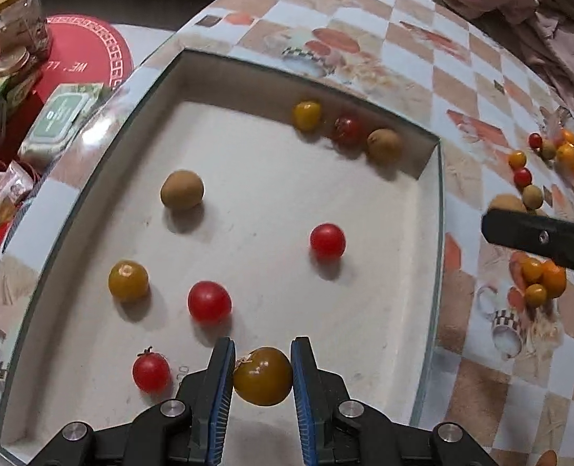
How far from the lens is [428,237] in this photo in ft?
0.67

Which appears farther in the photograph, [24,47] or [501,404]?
[24,47]

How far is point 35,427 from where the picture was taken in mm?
120

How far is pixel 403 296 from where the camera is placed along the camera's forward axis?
0.20 m

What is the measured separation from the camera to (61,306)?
151 millimetres

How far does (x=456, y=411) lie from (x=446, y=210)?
0.513 feet

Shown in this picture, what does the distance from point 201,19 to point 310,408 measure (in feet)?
1.15

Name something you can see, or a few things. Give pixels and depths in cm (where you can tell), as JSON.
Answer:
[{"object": "red tomato", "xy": [210, 301], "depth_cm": 15.5}, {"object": "yellow-brown tomato", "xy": [262, 375], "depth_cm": 10.5}, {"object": "jar", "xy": [14, 23]}, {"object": "white tray", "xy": [365, 324], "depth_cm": 18.8}]

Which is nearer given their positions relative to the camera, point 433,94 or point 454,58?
point 433,94

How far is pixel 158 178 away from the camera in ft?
0.65

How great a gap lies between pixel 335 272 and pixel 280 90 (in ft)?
0.46

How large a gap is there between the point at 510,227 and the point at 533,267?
0.516ft

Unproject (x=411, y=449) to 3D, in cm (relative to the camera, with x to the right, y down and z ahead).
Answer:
(3.1, 5.1, 6.1)

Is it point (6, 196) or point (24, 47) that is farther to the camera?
point (24, 47)

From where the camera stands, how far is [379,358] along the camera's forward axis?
18.2cm

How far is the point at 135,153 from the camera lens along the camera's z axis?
0.651ft

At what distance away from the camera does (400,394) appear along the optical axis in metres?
0.16

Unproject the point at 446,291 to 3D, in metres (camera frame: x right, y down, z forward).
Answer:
(0.119, 0.041, 0.217)
